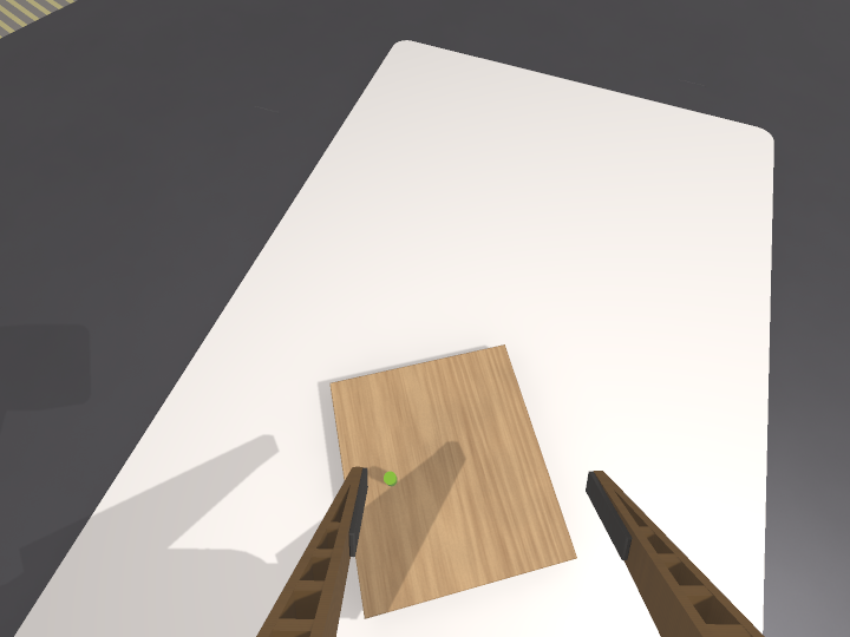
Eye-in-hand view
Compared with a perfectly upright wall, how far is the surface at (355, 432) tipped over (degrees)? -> 90
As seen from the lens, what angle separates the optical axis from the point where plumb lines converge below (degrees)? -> 25
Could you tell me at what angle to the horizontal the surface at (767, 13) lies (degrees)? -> 0
